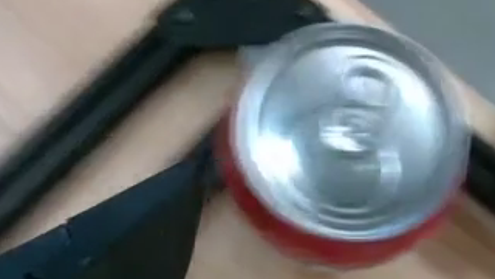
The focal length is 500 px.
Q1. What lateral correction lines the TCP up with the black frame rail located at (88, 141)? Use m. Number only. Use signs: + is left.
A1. +0.112

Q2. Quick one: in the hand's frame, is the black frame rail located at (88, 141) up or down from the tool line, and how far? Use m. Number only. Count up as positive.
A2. -0.037

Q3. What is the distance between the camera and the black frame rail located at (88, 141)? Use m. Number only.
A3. 0.217

